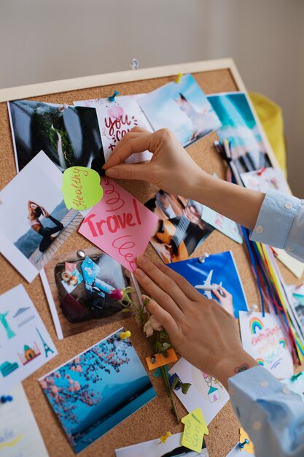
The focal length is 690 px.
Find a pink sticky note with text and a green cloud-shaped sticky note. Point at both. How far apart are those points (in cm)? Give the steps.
Pink sticky note with text: pixel (119, 225), depth ≈ 80.0 cm
Green cloud-shaped sticky note: pixel (81, 187), depth ≈ 77.9 cm
Difference in the image plane ≈ 5.9 cm
Depth difference = 80.0 − 77.9 = 2.1 cm
Distance = √(difference in the image plane² + depth difference²) = √(5.9² + 2.1²) = 6.3 cm
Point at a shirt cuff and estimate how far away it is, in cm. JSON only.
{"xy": [275, 218], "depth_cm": 79.7}
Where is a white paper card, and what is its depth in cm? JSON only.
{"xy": [118, 122], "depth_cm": 82.9}
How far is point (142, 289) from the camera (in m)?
0.794
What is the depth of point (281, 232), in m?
0.800
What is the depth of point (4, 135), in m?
0.741
